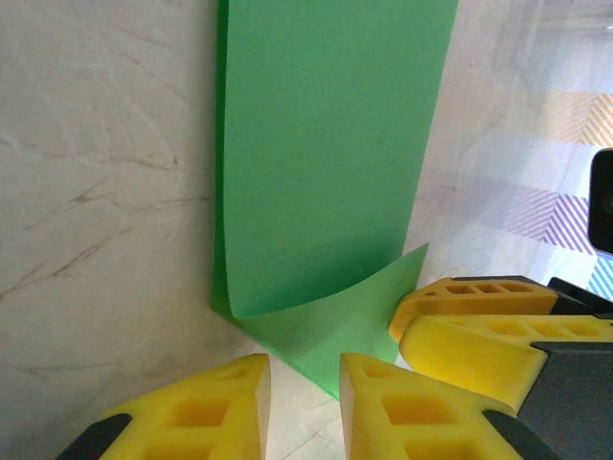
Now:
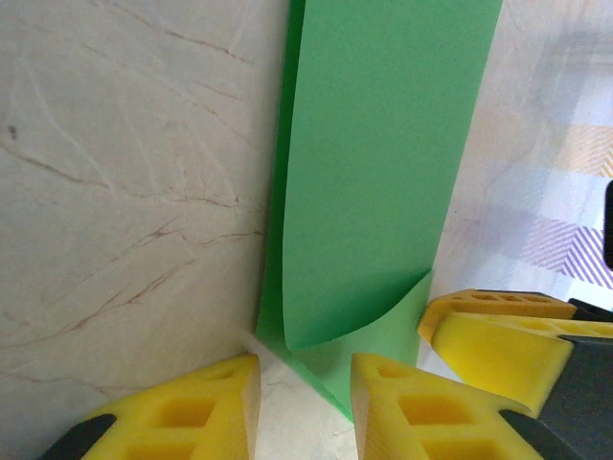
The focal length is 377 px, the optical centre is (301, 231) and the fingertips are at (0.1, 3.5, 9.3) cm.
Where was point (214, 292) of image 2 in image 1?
[158, 263]
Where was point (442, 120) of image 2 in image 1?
[409, 78]
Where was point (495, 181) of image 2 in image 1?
[471, 147]
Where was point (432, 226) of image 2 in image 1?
[403, 194]
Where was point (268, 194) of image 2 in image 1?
[212, 156]
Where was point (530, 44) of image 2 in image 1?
[502, 0]
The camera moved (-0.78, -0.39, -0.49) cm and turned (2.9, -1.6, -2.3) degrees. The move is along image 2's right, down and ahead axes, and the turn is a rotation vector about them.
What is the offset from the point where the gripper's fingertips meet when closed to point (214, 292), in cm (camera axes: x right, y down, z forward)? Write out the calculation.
Match in image 1: (158, 263)
Lens distortion: small
With the camera's turn undone = (158, 263) rotated by (-2.9, 1.6, 2.3) degrees = (168, 276)
Parallax in x = 168 - 214 = -46 px
Pixels from centre = 168 - 301 = -133 px
Depth = (focal length · move right - pixels from centre · move ahead) / parallax = (377 · (-0.78) - (-133) · (-0.49)) / (-46) = (-294.06 - 65.17) / (-46) = -359.23 / (-46) = 7.8 cm
Right of the camera = (x - centre x) · depth / focal length = (214 - 301) · 7.8 / 377 = -1.8 cm
Down from the camera = (y - centre y) · depth / focal length = (292 - 231) · 7.8 / 377 = 1.3 cm
Offset = (right, down, depth) - fingertips = (-1.8, 1.3, 7.8) - (0.1, 3.5, 9.3) = (-1.9, -2.2, -1.5) cm
Between the fingers? no
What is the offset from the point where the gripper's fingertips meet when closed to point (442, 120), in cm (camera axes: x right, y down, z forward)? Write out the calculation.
Match in image 1: (409, 78)
Lens distortion: small
With the camera's turn undone = (409, 78) rotated by (-2.9, 1.6, 2.3) degrees = (424, 103)
Parallax in x = 424 - 442 = -18 px
Pixels from centre = 424 - 301 = 123 px
Depth = (focal length · move right - pixels from centre · move ahead) / parallax = (377 · (-0.78) - 123 · (-0.49)) / (-18) = (-294.06 - (-60.27)) / (-18) = -233.79 / (-18) = 13.0 cm
Right of the camera = (x - centre x) · depth / focal length = (442 - 301) · 13.0 / 377 = 4.9 cm
Down from the camera = (y - centre y) · depth / focal length = (120 - 231) · 13.0 / 377 = -3.8 cm
Offset = (right, down, depth) - fingertips = (4.9, -3.8, 13.0) - (0.1, 3.5, 9.3) = (4.8, -7.3, 3.7) cm
Between the fingers? no
